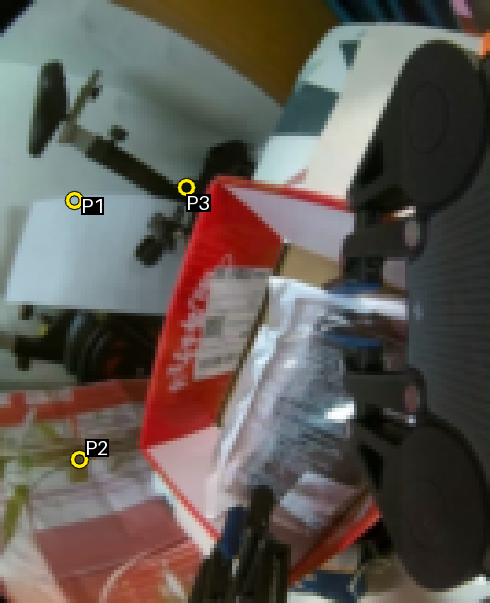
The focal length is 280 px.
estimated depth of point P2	485 mm
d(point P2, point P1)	695 mm
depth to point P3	769 mm
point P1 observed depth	632 mm
